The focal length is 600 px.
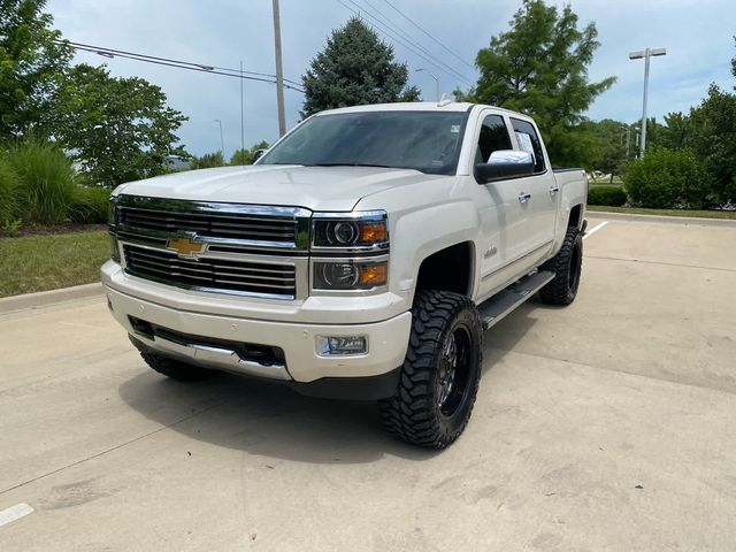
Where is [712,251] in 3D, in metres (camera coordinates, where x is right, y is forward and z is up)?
(6.40, 11.10, 0.46)

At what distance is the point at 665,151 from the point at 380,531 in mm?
23183

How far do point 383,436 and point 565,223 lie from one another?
369 centimetres

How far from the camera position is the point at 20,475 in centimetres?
302

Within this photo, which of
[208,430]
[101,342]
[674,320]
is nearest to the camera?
[208,430]

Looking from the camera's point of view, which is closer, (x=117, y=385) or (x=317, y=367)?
(x=317, y=367)

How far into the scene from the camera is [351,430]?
141 inches

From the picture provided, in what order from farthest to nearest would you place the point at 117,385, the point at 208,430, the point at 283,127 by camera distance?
the point at 283,127, the point at 117,385, the point at 208,430

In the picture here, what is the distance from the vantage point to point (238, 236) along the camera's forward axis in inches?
113

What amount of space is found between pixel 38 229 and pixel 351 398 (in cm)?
964

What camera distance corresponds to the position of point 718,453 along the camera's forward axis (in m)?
3.35

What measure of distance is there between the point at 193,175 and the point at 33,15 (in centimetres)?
1318

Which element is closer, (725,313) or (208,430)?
(208,430)

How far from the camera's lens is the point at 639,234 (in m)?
13.9

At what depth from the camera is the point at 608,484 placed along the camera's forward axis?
301cm

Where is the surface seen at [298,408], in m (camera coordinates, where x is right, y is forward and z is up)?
(-0.45, 3.88, -0.86)

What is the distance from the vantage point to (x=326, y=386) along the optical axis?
2.98 m

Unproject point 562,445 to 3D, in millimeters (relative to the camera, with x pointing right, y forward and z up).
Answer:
(1116, 3422, -971)

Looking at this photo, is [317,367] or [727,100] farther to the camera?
[727,100]

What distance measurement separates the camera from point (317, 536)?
255 centimetres

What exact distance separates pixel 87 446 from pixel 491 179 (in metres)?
2.88

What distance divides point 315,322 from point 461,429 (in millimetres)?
1260

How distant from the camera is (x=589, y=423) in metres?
3.71
